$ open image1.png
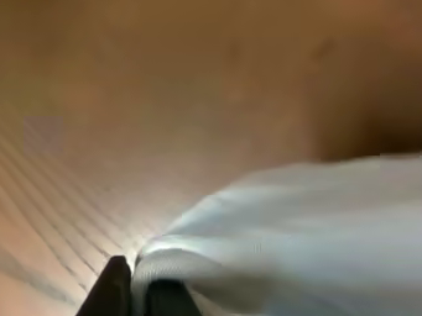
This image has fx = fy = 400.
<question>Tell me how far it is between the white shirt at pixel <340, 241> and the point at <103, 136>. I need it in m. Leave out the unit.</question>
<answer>0.118</answer>
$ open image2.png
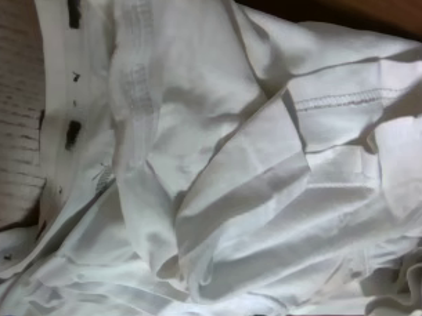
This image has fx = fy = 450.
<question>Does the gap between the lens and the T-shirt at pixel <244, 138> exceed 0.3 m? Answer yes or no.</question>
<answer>No.</answer>
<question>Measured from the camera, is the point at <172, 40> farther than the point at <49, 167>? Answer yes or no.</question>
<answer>No.</answer>
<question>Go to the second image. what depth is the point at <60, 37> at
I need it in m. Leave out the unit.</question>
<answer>0.174</answer>
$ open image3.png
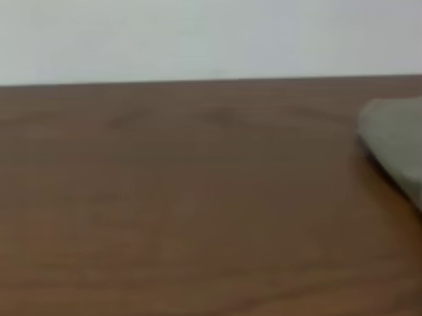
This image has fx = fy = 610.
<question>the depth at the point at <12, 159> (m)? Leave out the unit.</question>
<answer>0.463</answer>
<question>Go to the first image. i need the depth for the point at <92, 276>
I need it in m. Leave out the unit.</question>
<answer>0.199</answer>
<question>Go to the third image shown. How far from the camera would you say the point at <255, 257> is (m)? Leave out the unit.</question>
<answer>0.389</answer>
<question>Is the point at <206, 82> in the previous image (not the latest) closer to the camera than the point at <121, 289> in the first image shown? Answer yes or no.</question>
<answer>No.</answer>
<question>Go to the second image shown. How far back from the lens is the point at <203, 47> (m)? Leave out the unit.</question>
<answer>0.162</answer>
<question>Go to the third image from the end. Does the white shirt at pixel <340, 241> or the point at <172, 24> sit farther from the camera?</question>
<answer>point at <172, 24></answer>
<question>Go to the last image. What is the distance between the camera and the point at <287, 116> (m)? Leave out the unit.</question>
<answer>0.557</answer>
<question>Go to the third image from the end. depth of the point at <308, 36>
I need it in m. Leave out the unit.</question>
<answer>0.178</answer>
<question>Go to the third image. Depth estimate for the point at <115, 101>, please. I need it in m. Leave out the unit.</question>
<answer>0.565</answer>
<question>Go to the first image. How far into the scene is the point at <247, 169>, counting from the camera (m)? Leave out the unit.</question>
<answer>0.182</answer>
